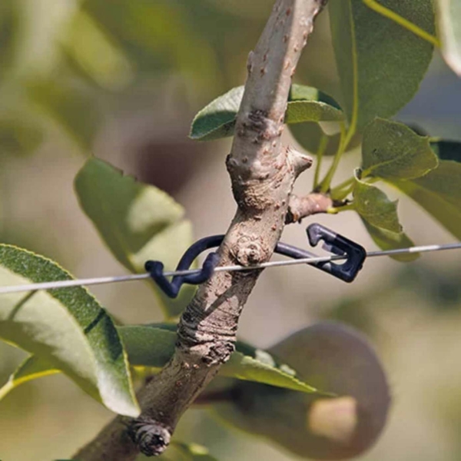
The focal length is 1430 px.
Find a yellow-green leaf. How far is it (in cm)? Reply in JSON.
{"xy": [136, 222], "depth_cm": 59.4}
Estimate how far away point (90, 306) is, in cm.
45.4
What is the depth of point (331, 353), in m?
0.59
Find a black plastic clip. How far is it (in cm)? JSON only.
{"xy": [280, 248], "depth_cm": 49.2}
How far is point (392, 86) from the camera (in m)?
0.55
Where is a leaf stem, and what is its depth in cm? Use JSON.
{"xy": [335, 161], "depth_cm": 54.5}
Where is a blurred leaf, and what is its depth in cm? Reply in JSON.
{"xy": [236, 367], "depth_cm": 50.0}
